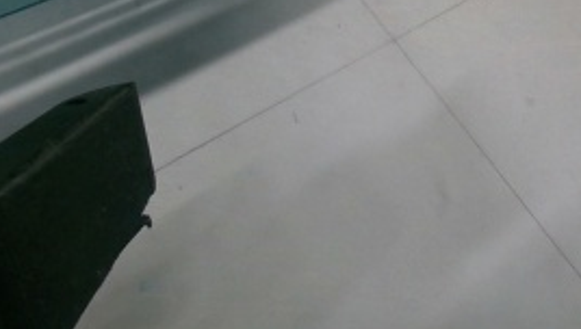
Input: What is the distance between the spot at (220,72) and the spot at (577,275), measured point to point?
Options: 7 cm | 4 cm | 12 cm
Output: 12 cm
Input: How far away from the viewer does the spot at (577,275) sit?
Options: 13 cm | 27 cm | 6 cm
Output: 13 cm
Input: Could you tell me how far apart the spot at (7,245) and the spot at (105,35) really are?
Options: 5 cm | 2 cm | 20 cm | 10 cm
Output: 10 cm
Input: Checking: how far is the spot at (317,232) from my camera right now?
Options: 13 cm | 6 cm
Output: 13 cm
